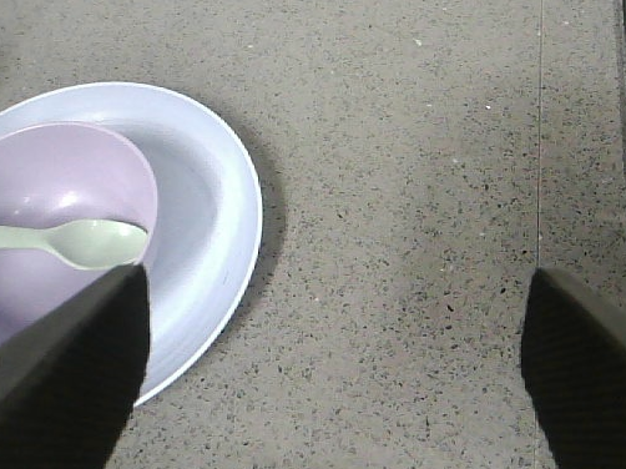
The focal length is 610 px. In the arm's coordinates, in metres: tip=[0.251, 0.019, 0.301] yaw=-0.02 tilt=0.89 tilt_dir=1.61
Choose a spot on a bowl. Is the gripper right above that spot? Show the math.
Bowl: at (45, 176)
Where the gripper would land: (364, 437)
Error right in the picture ≈ -0.203 m
Error up in the picture ≈ 0.152 m
Picture right, in the arm's axes = (cos(yaw), sin(yaw)) = (cos(-0.02), sin(-0.02)) = (1.000, -0.020)
Picture up, in the arm's axes = (-sin(yaw), cos(yaw)) = (0.020, 1.000)
Move = error right × picture right + error up × picture up = -0.203 × (1.000, -0.020) + 0.152 × (0.020, 1.000) = (-0.200, 0.156) m
New position = tip + move = (0.251, 0.019) + (-0.200, 0.156) = (0.051, 0.175) m
Length of the move = √((-0.200)² + 0.156²) = 0.254 m
Lined up (within 0.02 m)? 0.254 ≥ 0.02, so no
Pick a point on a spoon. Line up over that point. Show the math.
Spoon: at (89, 245)
Where the gripper would land: (364, 437)
Error right in the picture ≈ -0.161 m
Error up in the picture ≈ 0.101 m
Picture right, in the arm's axes = (cos(yaw), sin(yaw)) = (cos(-0.02), sin(-0.02)) = (1.000, -0.020)
Picture up, in the arm's axes = (-sin(yaw), cos(yaw)) = (0.020, 1.000)
Move = error right × picture right + error up × picture up = -0.161 × (1.000, -0.020) + 0.101 × (0.020, 1.000) = (-0.159, 0.104) m
New position = tip + move = (0.251, 0.019) + (-0.159, 0.104) = (0.092, 0.123) m
Length of the move = √((-0.159)² + 0.104²) = 0.190 m
Lined up before moving (within 0.02 m)? 0.190 ≥ 0.02, so no
